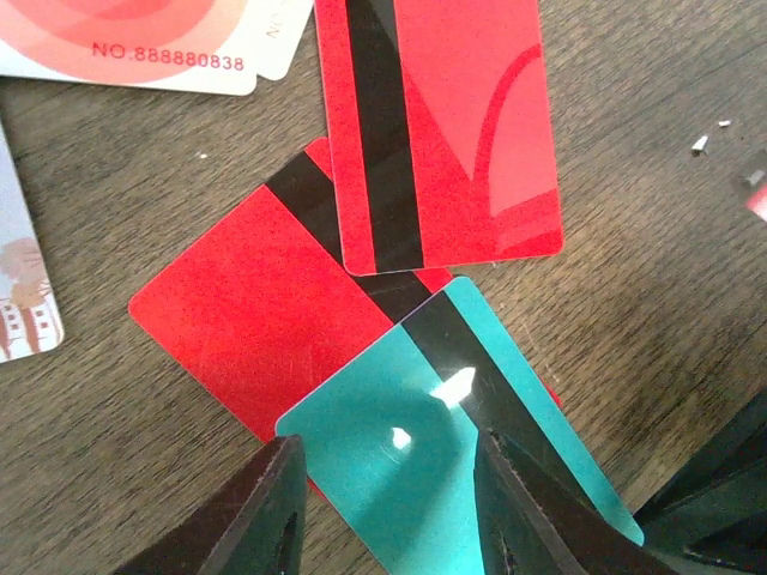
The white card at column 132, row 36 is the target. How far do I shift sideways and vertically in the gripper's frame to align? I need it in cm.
Move 5.0cm left and 7.8cm up.
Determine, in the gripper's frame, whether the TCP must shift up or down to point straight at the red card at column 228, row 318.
Move up.
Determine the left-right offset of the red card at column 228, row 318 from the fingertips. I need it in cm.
Best guess: 3.3cm left.
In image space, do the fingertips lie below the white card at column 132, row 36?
Yes.
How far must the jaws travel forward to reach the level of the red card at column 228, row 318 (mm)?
Around 12mm forward.
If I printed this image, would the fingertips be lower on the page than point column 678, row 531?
No.
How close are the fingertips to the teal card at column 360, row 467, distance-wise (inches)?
Looks like 0.4in.
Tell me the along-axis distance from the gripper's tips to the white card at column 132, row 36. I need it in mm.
Estimated 29mm.
